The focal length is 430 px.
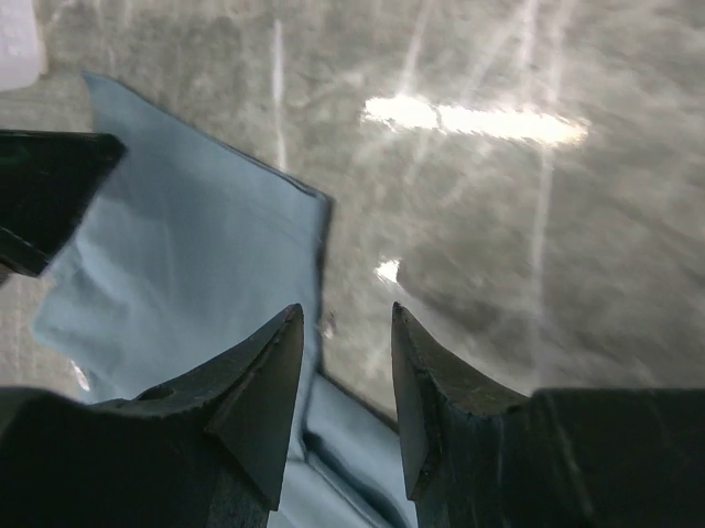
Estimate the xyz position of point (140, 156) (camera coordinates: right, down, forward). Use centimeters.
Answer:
(-12.6, -6.0, 24.5)

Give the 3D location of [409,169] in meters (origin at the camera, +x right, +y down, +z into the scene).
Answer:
(0.017, -0.032, 0.153)

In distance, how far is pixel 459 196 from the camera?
144 mm

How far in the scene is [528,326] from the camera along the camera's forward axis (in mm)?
140

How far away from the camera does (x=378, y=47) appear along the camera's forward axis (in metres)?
0.149

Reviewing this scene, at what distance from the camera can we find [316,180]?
0.581 feet

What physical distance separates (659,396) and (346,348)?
15.9 cm

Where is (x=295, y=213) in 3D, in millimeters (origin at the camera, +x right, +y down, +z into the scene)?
(-28, -21, 187)

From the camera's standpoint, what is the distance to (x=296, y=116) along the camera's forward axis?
0.576 feet

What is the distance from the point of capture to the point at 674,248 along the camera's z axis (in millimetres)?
113

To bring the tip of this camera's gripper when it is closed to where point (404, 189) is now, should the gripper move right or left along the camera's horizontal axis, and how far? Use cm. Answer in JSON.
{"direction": "right", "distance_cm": 2.1}

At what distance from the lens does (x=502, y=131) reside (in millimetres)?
132

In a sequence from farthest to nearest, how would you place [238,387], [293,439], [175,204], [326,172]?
1. [175,204]
2. [293,439]
3. [326,172]
4. [238,387]

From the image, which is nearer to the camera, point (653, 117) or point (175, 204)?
point (653, 117)

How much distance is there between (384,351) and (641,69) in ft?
0.411

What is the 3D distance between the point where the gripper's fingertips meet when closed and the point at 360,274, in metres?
0.029

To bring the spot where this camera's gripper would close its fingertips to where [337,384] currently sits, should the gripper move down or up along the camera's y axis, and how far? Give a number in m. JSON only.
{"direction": "down", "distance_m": 0.037}

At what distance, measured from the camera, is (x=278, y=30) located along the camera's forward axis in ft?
0.563

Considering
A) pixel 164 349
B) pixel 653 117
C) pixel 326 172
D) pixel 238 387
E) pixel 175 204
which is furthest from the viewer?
pixel 164 349

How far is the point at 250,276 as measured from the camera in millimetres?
214

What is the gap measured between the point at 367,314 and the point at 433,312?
3.0 centimetres

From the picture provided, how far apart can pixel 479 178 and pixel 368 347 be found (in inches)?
3.25

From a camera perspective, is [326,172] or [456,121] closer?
[456,121]

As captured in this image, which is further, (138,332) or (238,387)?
(138,332)

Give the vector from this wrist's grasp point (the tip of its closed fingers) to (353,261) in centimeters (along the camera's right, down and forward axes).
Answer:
(0.2, -1.9, 2.6)

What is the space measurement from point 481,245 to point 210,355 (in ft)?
0.575

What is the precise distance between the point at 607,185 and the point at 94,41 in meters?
0.279
